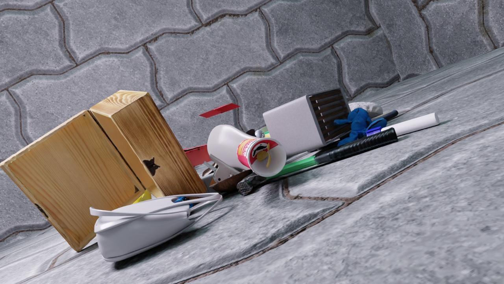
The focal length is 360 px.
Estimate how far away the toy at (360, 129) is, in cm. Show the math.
Opposite edges: (337, 144), (386, 121)
Actual span ≈ 12.5 cm
Apparent span = √((386 − 337)² + (144 − 121)²) = 54 px
Depth = focal length × actual span ÷ apparent span = 360 × 12.5 ÷ 54 = 83.3 cm
